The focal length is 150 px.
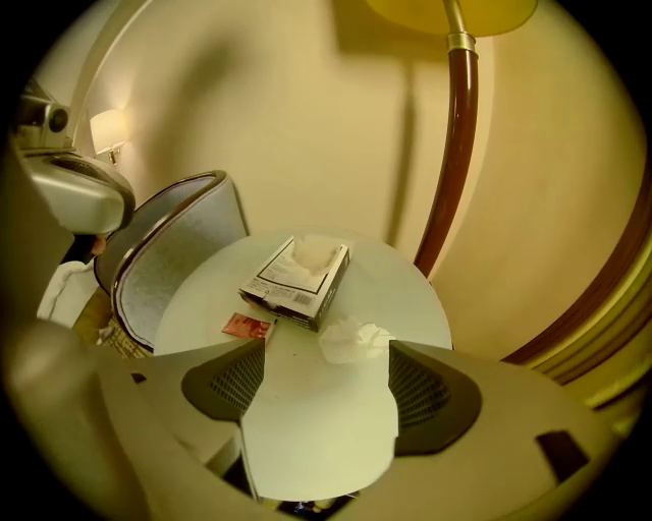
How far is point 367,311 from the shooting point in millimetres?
216

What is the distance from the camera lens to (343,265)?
0.857 feet

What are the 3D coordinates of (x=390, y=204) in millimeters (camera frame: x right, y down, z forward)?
(273, -257, 608)

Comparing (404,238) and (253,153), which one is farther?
(404,238)

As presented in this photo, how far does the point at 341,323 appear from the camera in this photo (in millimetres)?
200

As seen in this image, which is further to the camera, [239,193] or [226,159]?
[239,193]

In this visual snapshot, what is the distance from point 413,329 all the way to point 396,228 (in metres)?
0.589

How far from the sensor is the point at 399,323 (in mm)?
201

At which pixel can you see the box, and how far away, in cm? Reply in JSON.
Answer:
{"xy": [299, 274], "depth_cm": 22.6}

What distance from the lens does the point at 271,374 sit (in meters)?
0.153

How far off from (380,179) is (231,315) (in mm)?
650

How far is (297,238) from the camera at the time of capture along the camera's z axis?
1.169ft

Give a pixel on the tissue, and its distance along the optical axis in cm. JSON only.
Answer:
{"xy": [355, 339], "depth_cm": 17.5}

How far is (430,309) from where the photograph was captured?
214 mm

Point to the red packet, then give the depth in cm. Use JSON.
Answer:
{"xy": [249, 327], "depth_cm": 19.1}

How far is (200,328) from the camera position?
18.9 cm

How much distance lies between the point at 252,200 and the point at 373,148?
58.9cm

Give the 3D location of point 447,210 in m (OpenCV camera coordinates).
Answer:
(0.299, -0.133, 0.313)

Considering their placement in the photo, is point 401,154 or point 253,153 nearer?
point 401,154

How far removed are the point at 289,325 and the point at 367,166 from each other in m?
0.602
